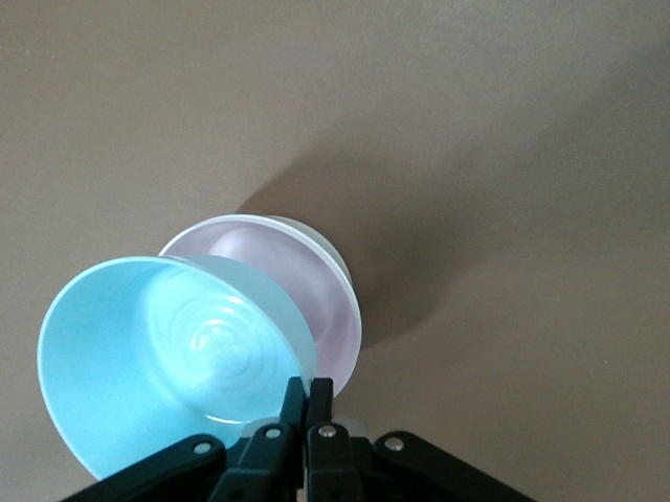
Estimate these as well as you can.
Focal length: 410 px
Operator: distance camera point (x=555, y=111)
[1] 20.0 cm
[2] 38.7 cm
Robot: [1]
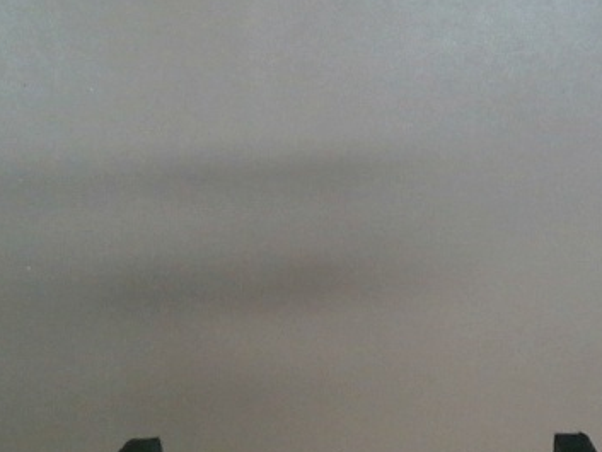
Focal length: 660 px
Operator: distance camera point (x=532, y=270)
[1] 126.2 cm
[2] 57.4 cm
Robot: [2]
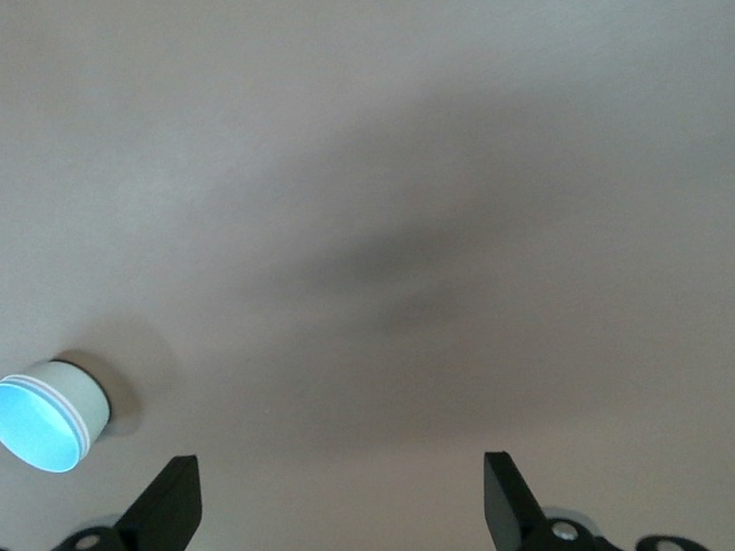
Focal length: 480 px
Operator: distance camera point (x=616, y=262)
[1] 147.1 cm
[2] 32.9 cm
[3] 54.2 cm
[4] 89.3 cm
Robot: [2]
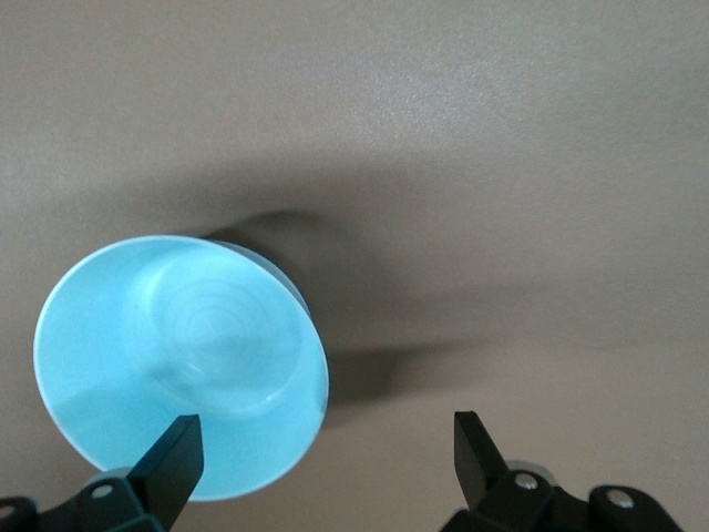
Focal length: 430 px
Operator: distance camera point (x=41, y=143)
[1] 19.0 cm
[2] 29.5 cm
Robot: [1]
